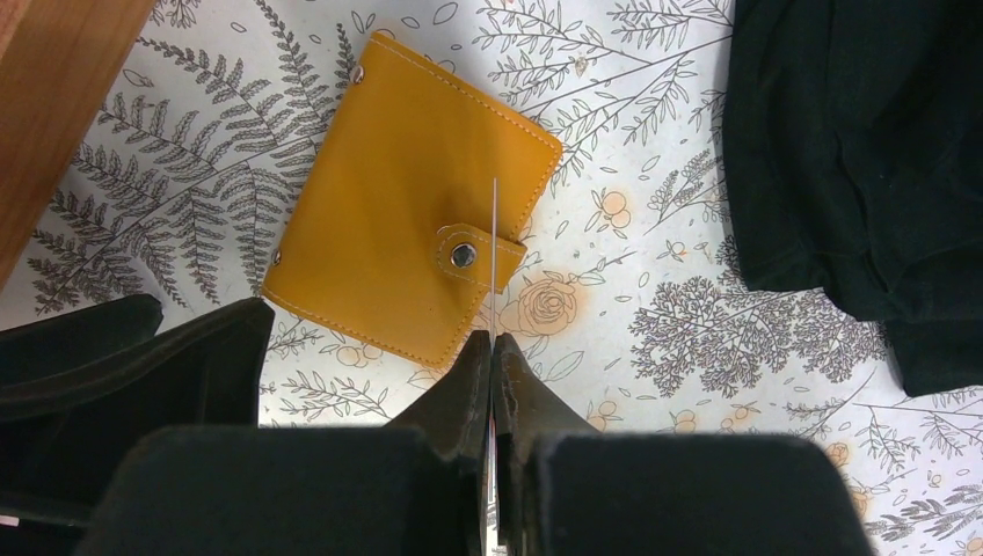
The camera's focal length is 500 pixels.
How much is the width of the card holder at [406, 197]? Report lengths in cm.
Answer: Just about 8.3 centimeters.
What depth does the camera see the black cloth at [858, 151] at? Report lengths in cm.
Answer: It's about 19.5 centimeters away.
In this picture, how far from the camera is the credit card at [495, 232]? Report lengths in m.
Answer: Depth: 0.191 meters.
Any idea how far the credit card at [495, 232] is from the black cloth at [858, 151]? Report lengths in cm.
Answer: Estimated: 14.7 centimeters.
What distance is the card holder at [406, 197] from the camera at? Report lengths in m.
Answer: I'd say 0.184 meters.
